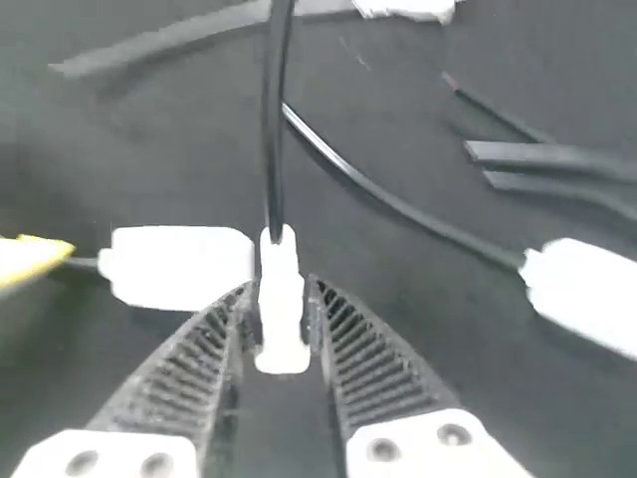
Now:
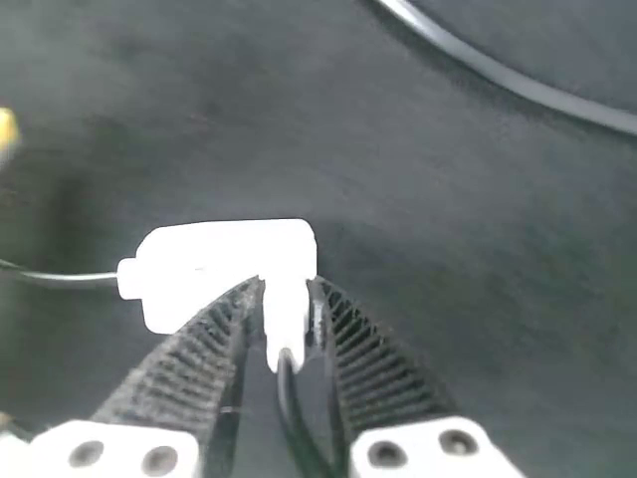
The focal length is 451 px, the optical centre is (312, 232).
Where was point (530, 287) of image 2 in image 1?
hidden
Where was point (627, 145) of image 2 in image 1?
[465, 256]
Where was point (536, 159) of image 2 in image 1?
[410, 255]
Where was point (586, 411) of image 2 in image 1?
hidden
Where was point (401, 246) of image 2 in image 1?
hidden
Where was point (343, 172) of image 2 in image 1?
hidden
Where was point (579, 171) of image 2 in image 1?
[436, 268]
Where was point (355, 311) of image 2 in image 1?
on the gripper
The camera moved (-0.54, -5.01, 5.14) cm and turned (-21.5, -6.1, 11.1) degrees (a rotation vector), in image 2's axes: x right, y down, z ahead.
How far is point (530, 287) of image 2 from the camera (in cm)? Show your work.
In image 1: hidden, so can't triangulate
Depth ≈ 13.5 cm
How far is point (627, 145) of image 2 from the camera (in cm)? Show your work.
In image 1: (465, 256)
Lens distortion: small
Without the rotation = (465, 256) rotated by (21.5, 6.1, -11.1) degrees = (518, 40)
Parallax in x = 518 - 627 = -109 px
Pixels from centre = 518 - 312 = 206 px
Depth = (focal length × move right - pixels from centre × move ahead) / parallax = (451 × (-0.54) - 206 × 5.14) / (-109) = (-243.54 - 1058.84) / (-109) = -1302.38 / (-109) = 11.9 cm
